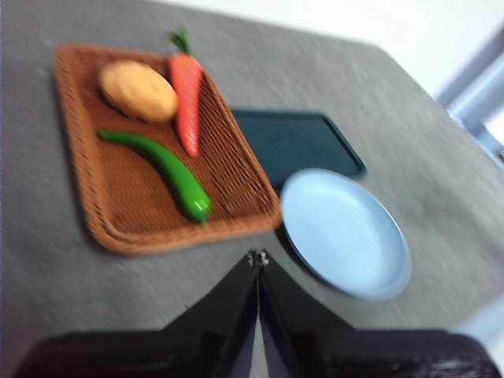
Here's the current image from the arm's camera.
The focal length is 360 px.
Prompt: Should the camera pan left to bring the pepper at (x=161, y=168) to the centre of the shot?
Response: yes

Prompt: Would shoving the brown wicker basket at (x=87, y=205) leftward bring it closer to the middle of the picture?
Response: no

